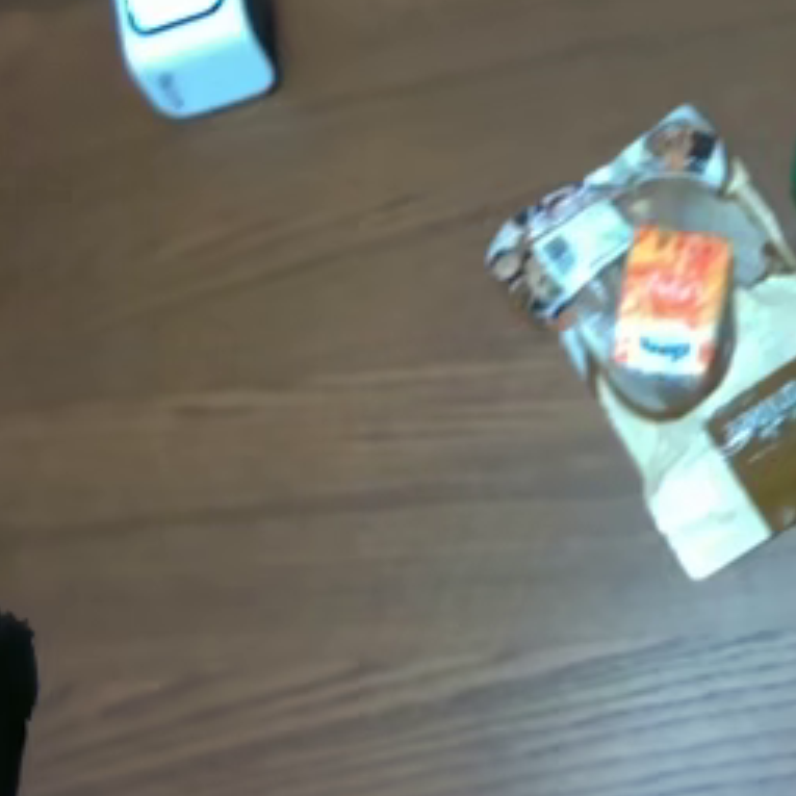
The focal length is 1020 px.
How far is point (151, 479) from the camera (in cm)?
60.4
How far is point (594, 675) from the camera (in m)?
0.491
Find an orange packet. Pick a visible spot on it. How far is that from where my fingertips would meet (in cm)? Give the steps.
Where the fingertips would meet: pixel (547, 661), depth ~ 9.5 cm
Orange packet: pixel (678, 260), depth ~ 51.0 cm
Forward = object depth - fingertip depth = 51.0 - 9.5 = 41.5 cm
Right of the fingertips ~ 6.5 cm
Down from the fingertips ~ -4.9 cm
Straight-line distance = sqrt(forward**2 + right**2 + down**2) = sqrt(41.5**2 + 6.5**2 + (-4.9)**2) = 42.3 cm
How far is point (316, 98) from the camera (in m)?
0.707
